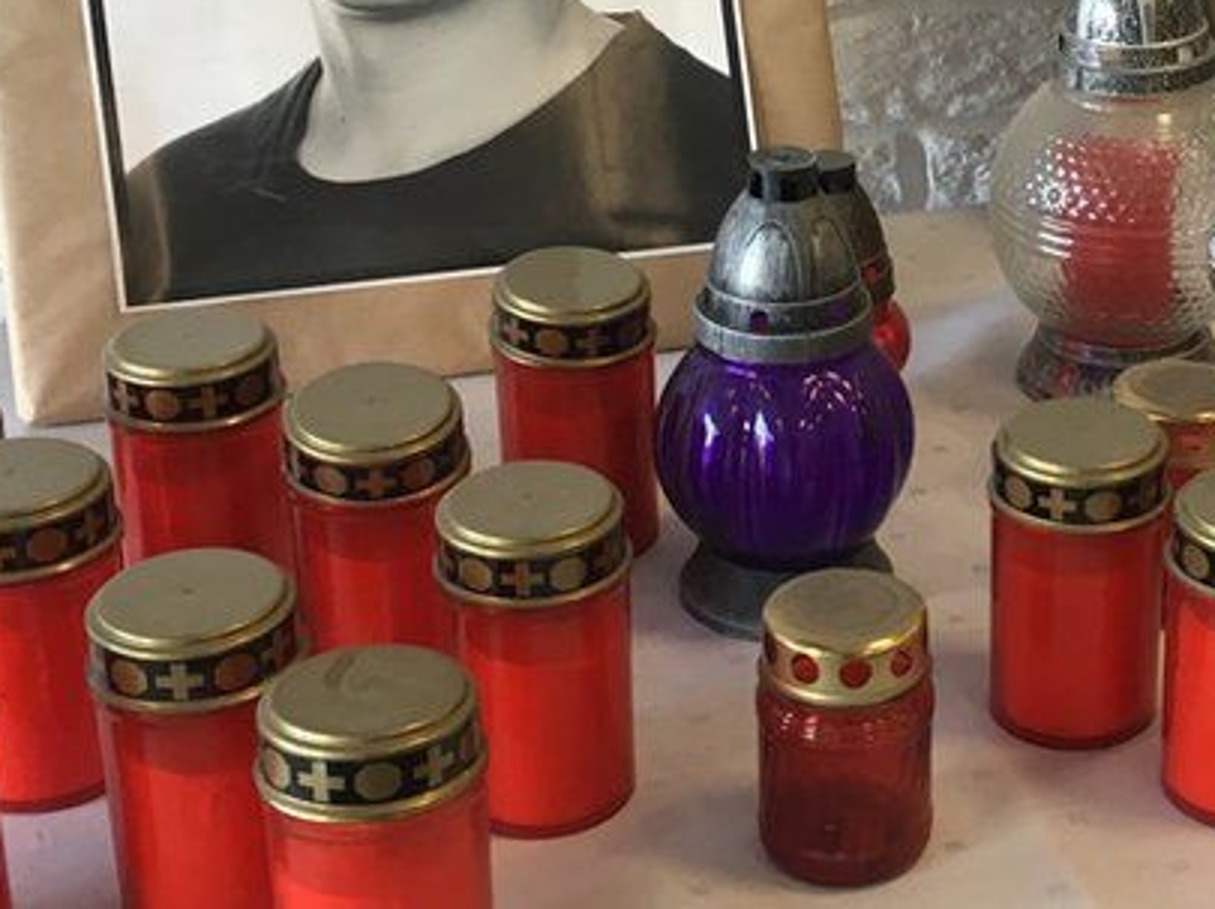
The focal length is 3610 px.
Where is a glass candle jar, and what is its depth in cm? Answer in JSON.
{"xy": [544, 640], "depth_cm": 114.8}
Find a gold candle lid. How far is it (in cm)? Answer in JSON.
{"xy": [367, 736], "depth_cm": 105.3}
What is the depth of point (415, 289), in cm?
143.5
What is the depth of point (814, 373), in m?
1.232
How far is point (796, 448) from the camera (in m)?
1.230
